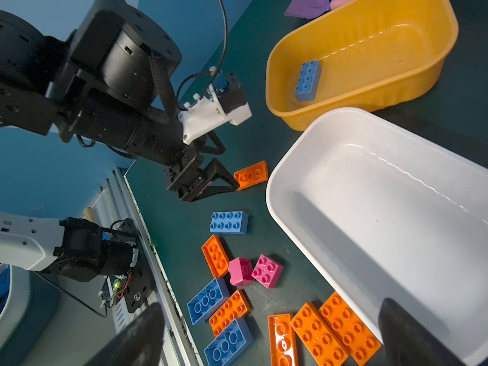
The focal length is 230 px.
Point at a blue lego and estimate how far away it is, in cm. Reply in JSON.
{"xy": [228, 346], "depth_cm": 29.6}
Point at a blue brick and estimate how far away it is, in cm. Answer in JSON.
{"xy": [310, 69], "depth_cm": 38.8}
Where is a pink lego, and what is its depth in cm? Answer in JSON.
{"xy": [268, 269], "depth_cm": 30.7}
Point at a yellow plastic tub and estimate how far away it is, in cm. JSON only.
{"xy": [382, 45], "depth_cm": 36.0}
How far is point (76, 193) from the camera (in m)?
0.647
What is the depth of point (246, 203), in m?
0.391
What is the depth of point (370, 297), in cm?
25.3
